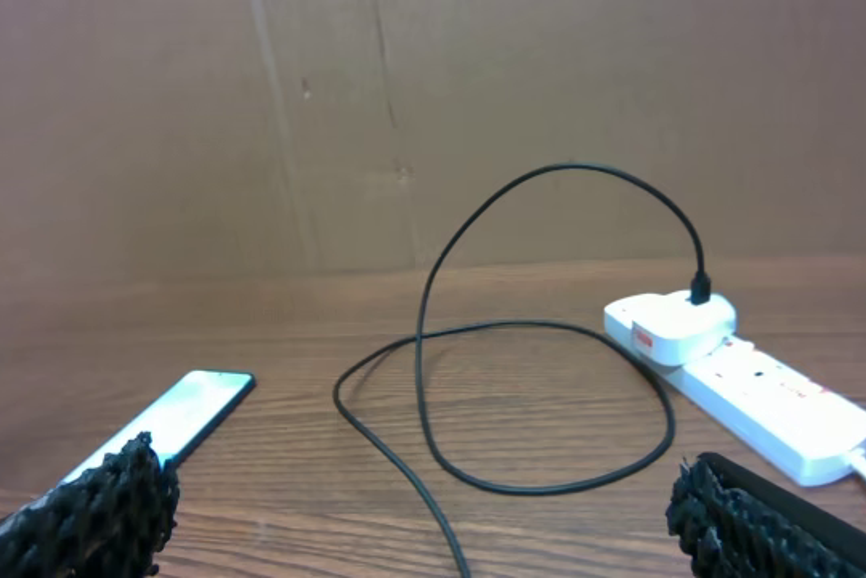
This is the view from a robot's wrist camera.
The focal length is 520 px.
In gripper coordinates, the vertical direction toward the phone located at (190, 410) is down.
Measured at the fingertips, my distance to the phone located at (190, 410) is 402 mm.
